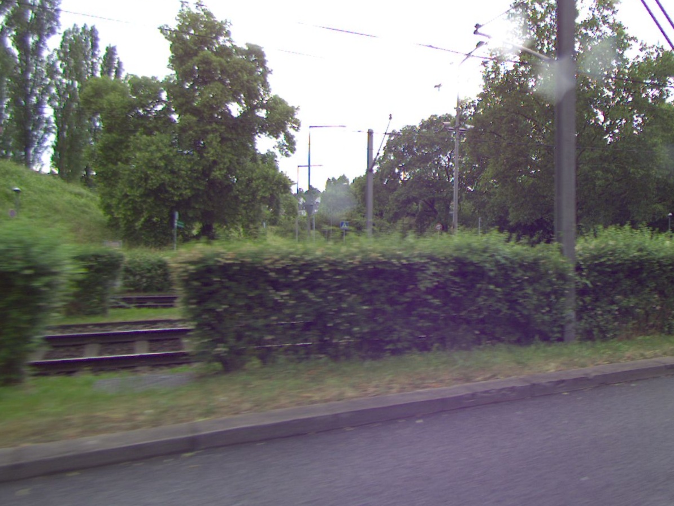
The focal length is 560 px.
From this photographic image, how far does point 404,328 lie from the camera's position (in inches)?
266

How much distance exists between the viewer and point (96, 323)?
9585mm

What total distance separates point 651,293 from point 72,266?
7700mm

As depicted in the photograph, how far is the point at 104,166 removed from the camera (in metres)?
35.5

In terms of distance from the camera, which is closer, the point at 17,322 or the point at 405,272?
the point at 17,322

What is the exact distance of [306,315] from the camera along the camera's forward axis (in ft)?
21.0

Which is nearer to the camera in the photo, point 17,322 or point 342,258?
point 17,322

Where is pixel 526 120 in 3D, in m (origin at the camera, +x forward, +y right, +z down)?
(33.64, 11.95, -8.02)

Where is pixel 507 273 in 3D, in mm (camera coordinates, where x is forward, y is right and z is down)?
(7048, 2231, 262)

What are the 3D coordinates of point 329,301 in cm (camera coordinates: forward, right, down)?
(637, -6, 52)

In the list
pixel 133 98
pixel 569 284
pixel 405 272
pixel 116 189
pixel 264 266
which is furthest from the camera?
pixel 133 98

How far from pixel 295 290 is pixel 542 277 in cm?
334

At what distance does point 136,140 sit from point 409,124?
113ft

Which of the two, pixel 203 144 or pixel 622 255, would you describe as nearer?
pixel 622 255

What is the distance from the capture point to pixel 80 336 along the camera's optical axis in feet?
29.2

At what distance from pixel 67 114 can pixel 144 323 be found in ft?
167

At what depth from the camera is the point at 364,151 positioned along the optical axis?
19.3 meters

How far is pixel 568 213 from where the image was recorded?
7481mm

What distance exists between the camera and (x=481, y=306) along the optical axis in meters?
7.13

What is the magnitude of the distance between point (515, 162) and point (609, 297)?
2944cm

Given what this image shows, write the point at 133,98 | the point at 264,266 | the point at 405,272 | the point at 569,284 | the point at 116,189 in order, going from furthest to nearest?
the point at 133,98, the point at 116,189, the point at 569,284, the point at 405,272, the point at 264,266

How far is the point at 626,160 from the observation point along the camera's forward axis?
32.4m

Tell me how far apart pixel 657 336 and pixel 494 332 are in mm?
2199
